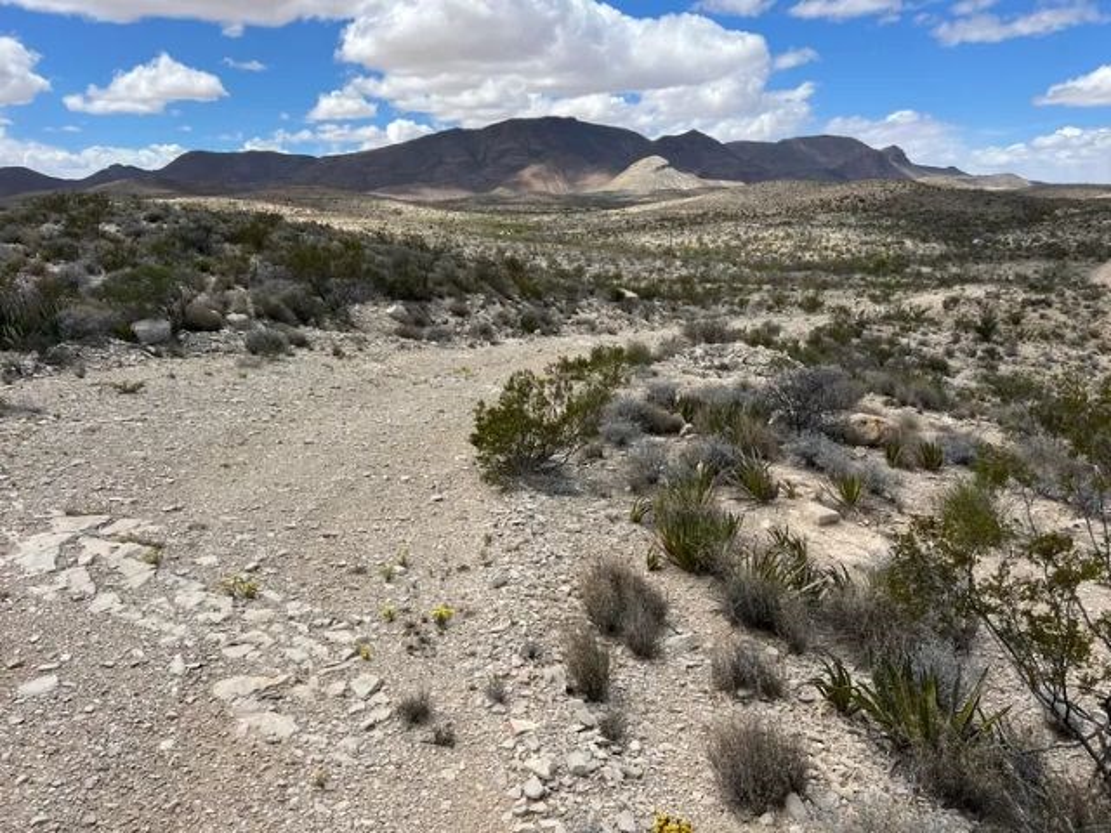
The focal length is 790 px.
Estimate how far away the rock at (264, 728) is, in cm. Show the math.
Edge pixels: (239, 718), (295, 733)
Physical size: about 35.9 cm
Size in pixels = sqrt((295 - 239)^2 + (733 - 718)^2) = 58 px
Depth = focal length * physical size / size in pixels = 790 * 35.9 / 58 = 489.0 cm
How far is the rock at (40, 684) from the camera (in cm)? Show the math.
Edge pixels: (16, 694), (58, 680)
Physical size: about 27.8 cm
Size in pixels = sqrt((58 - 16)^2 + (694 - 680)^2) = 44 px
Depth = focal length * physical size / size in pixels = 790 * 27.8 / 44 = 499.1 cm
